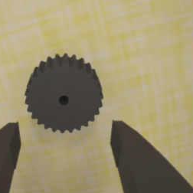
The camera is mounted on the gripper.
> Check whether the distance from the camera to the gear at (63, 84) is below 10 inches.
Yes.
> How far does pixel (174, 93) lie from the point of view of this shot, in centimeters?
19.4 centimeters.
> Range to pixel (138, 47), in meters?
0.174 meters.
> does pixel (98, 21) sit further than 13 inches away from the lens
No.
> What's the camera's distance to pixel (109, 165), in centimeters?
22.0 centimeters.
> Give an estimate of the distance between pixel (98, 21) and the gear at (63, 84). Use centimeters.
5.0 centimeters.
